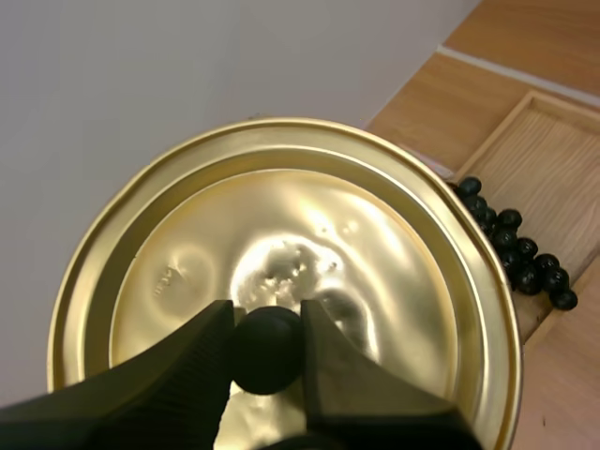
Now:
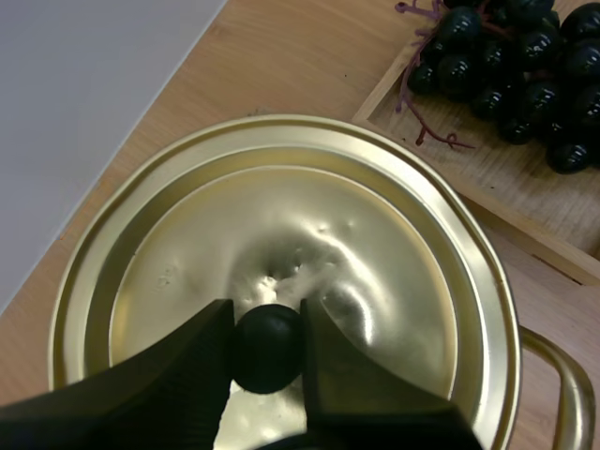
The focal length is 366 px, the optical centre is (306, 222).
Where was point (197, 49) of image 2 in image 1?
hidden
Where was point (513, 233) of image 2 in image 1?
hidden
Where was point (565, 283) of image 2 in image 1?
hidden
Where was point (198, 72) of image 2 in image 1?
hidden
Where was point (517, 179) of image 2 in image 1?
hidden
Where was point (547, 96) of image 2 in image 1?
hidden
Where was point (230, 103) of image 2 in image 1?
hidden
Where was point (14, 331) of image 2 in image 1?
hidden
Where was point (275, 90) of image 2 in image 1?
hidden
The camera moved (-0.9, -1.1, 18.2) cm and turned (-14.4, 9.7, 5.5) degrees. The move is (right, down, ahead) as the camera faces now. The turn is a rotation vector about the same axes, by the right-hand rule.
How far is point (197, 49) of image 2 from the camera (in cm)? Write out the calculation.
In image 1: hidden, so can't triangulate
Depth ≈ 28.0 cm
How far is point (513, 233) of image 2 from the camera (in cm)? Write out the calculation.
In image 1: hidden, so can't triangulate
Depth ≈ 20.2 cm
